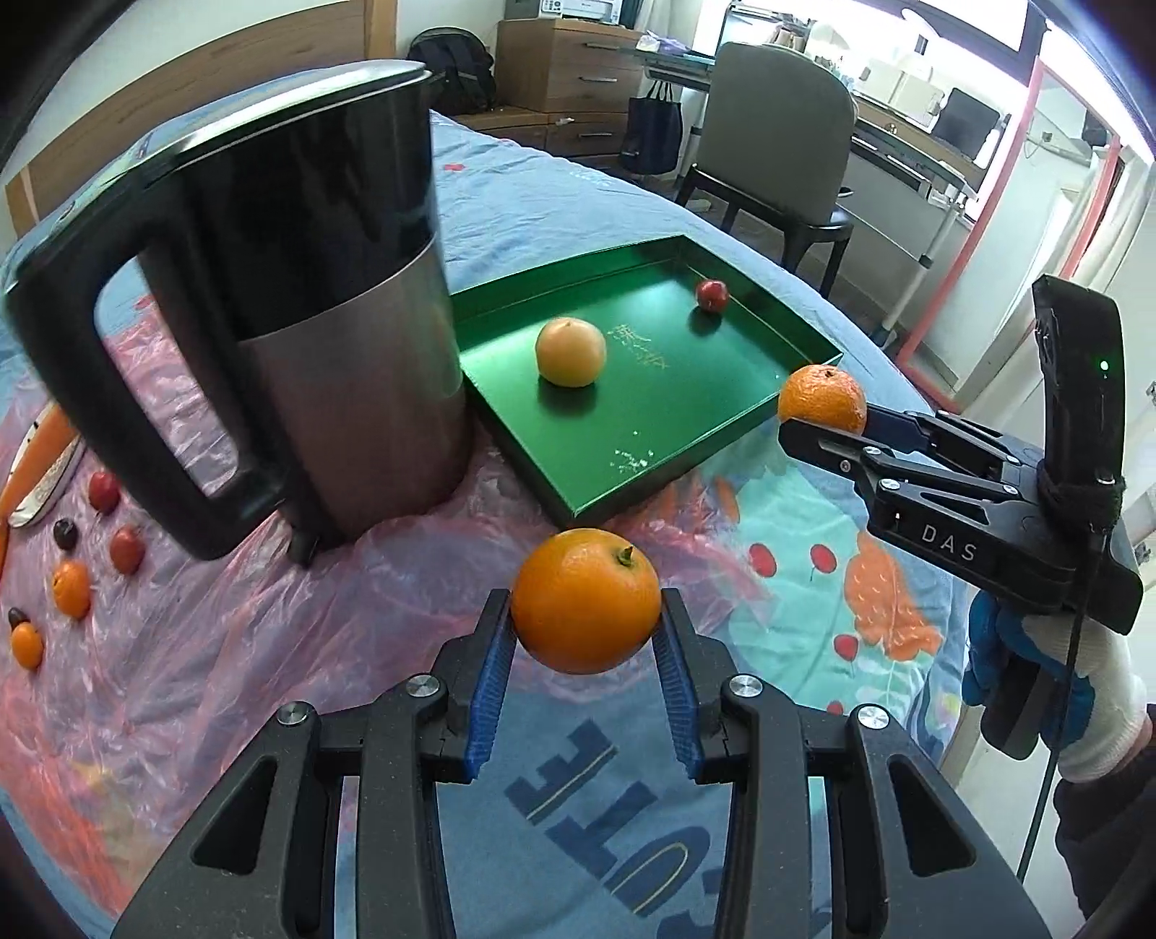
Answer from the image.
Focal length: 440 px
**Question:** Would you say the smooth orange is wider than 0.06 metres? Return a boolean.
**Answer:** false

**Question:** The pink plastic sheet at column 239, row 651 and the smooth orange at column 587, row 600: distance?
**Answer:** 0.224 metres

